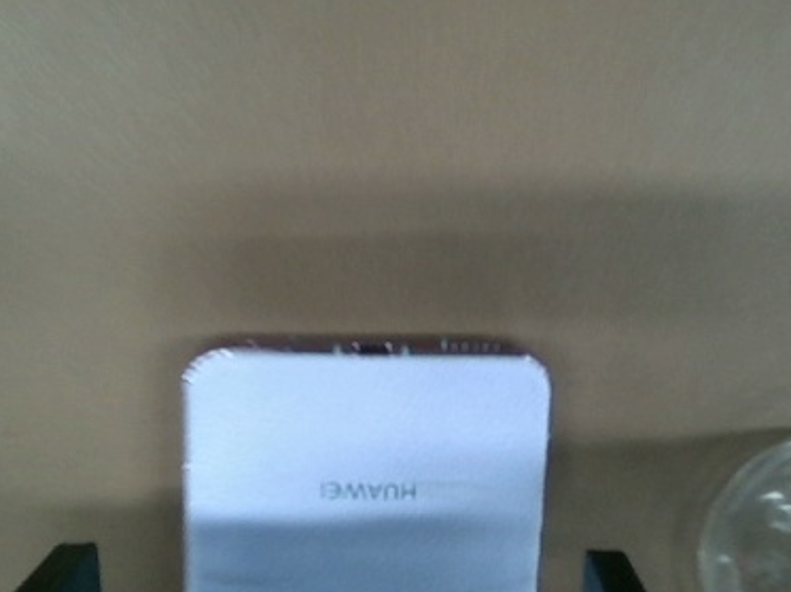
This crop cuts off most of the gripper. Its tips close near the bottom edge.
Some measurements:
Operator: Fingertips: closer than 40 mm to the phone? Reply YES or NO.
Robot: YES
